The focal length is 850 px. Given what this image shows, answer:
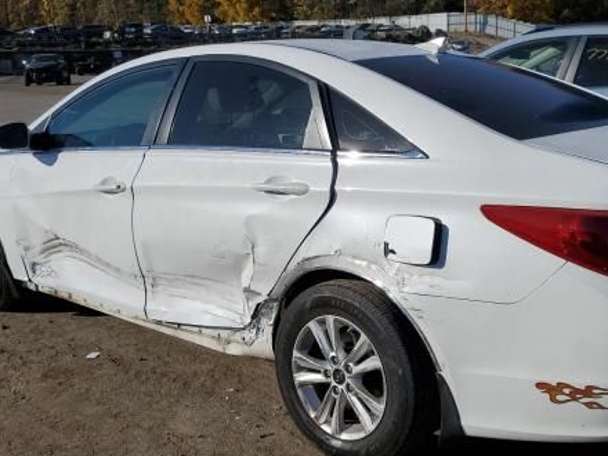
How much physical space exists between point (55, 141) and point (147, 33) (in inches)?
2491

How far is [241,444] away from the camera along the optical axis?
356 cm

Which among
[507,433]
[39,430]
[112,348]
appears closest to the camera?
[507,433]

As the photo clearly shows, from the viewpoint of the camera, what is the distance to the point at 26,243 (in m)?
4.85

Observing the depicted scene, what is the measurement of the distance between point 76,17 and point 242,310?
274ft

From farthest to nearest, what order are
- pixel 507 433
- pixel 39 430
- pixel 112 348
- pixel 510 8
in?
pixel 510 8 → pixel 112 348 → pixel 39 430 → pixel 507 433

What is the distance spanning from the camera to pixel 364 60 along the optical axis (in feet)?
11.9

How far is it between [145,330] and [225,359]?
0.68 meters

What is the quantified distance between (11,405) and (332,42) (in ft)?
7.49

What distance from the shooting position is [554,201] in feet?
8.79

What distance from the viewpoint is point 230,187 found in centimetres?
360

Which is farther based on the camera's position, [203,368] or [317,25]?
[317,25]

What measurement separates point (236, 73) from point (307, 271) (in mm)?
1115

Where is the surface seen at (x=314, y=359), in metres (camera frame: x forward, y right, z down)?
(3.35, 0.04, 0.52)

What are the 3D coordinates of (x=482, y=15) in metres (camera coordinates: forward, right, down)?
(66.51, 14.11, -16.72)

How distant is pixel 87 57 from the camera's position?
4631cm

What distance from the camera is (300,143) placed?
3487 millimetres

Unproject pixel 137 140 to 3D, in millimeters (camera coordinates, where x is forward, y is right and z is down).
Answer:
(4210, -813, -428)

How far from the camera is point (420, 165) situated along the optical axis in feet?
9.89

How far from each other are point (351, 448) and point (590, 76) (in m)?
4.50

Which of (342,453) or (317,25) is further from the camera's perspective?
(317,25)

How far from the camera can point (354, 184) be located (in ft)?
10.4

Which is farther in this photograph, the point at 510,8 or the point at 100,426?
the point at 510,8
